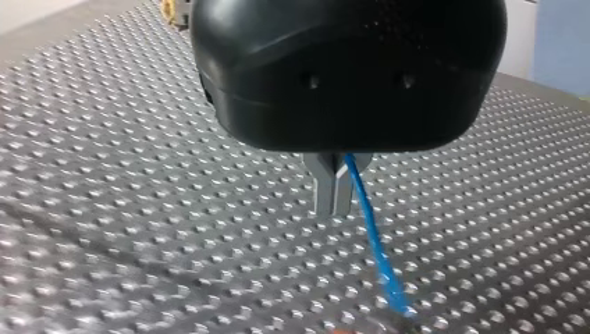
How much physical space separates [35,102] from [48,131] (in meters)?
0.047

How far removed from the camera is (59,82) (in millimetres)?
406

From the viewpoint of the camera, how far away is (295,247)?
0.303 metres

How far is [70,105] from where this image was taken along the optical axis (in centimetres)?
38.2

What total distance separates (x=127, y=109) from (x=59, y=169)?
0.320ft

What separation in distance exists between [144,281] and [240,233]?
0.074 m

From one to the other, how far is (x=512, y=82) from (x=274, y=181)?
0.465 meters

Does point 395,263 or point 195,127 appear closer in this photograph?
point 395,263

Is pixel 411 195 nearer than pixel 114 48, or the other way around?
pixel 411 195

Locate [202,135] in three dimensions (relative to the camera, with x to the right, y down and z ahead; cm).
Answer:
(-8.7, -3.7, 38.5)

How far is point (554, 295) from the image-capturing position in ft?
1.031

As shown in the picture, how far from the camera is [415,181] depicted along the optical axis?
393 millimetres

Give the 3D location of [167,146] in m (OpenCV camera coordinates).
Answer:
(-0.112, -0.025, 0.362)

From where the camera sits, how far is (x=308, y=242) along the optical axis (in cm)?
30.8

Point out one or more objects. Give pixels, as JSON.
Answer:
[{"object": "blue cable", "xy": [369, 233]}]

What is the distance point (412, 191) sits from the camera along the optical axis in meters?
0.379

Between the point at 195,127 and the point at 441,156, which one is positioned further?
the point at 441,156

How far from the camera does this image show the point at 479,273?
0.317 m
